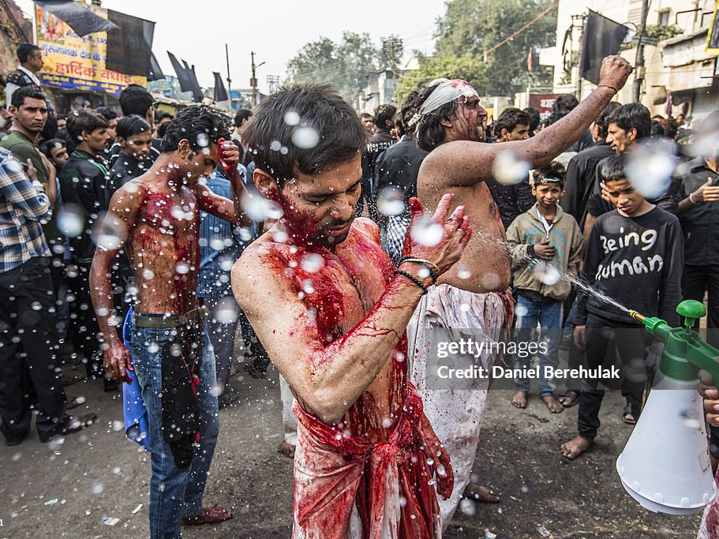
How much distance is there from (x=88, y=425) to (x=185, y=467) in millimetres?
2037

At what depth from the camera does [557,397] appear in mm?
4574

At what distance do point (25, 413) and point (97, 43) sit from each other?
51.4 feet

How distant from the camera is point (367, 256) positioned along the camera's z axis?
1.77m

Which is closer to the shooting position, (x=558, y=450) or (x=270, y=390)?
(x=558, y=450)

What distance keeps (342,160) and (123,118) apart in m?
4.12

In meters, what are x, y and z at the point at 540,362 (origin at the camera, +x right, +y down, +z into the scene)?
(1.74, 0.90, 4.78)

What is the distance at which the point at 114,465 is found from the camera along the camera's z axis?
354cm

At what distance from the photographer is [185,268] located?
2.71 m

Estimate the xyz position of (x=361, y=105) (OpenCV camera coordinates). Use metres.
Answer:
(0.17, -19.86, 59.27)

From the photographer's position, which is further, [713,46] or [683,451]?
[713,46]

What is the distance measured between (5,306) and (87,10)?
28.1 ft

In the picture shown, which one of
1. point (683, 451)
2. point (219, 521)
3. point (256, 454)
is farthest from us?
point (256, 454)

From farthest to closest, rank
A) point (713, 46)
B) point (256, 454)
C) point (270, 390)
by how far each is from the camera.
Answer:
point (713, 46)
point (270, 390)
point (256, 454)

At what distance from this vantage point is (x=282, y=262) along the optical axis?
148cm

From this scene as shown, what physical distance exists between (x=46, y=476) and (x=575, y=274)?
449cm

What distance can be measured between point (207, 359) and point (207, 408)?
0.28m

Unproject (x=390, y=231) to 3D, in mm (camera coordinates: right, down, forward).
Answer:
(242, -300, 3885)

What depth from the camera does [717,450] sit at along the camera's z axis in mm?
3353

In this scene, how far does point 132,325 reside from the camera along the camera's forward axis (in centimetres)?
262

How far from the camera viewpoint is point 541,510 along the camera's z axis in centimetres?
314

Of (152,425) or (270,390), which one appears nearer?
(152,425)

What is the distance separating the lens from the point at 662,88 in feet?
66.2
